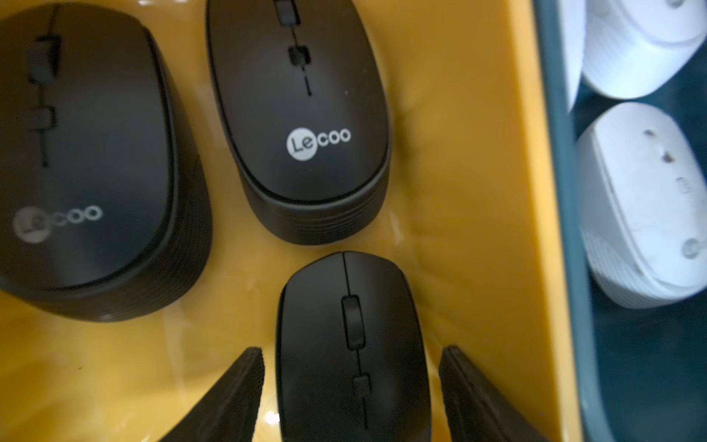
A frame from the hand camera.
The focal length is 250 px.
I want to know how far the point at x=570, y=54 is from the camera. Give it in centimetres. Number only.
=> 10.5
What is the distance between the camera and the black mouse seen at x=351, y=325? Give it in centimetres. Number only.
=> 8.6
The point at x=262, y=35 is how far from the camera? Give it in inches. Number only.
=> 3.1
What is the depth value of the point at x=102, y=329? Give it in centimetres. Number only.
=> 9.3
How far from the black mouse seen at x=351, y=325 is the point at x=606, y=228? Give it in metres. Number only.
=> 0.130
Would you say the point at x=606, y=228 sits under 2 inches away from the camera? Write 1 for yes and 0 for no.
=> 0
